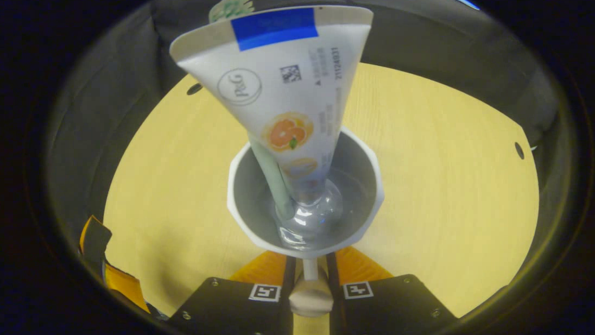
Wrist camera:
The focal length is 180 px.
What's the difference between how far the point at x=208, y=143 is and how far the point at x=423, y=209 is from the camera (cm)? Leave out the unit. 7.1
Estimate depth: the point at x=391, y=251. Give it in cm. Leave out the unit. 13.4
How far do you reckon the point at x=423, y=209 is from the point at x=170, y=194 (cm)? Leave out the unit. 31.3
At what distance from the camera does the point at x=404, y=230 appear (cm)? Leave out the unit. 14.1
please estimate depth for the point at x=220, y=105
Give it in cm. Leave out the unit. 25.2
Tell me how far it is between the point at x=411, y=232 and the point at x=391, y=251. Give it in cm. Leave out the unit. 3.1
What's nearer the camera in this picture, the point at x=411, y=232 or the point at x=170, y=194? point at x=411, y=232
